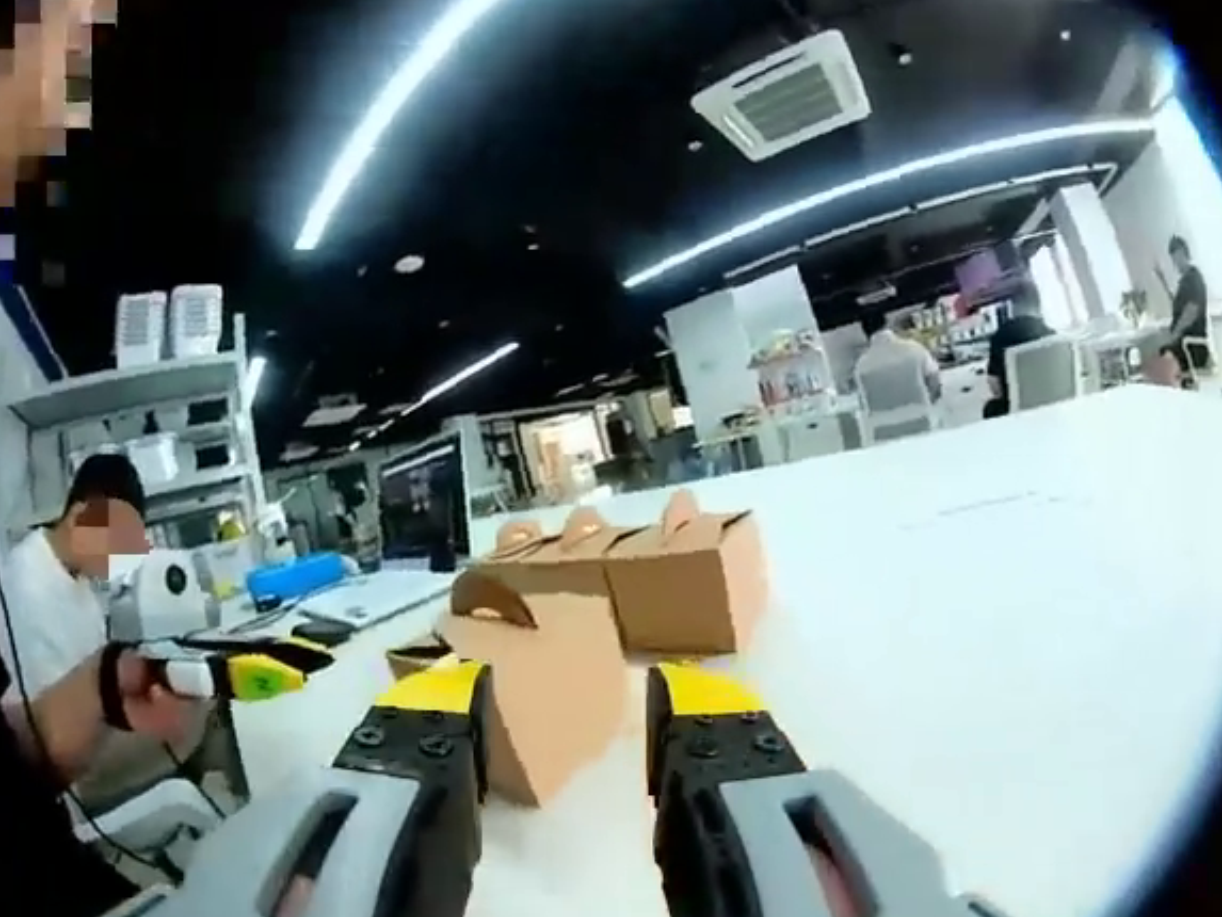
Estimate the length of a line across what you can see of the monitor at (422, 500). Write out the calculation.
True size ~ 22.8 cm
Edges: (420, 446), (426, 561)
Apparent size = sqrt((426 - 420)**2 + (561 - 446)**2) = 115 px
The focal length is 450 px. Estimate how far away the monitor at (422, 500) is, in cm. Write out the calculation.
Distance = focal length * true size / apparent size = 450 * 22.8 / 115 = 89.2 cm
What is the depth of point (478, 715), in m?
0.084
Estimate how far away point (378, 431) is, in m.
5.425
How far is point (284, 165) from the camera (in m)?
1.636
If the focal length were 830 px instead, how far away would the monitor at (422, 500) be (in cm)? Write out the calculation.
Distance = focal length * true size / apparent size = 830 * 22.8 / 115 = 164.6 cm
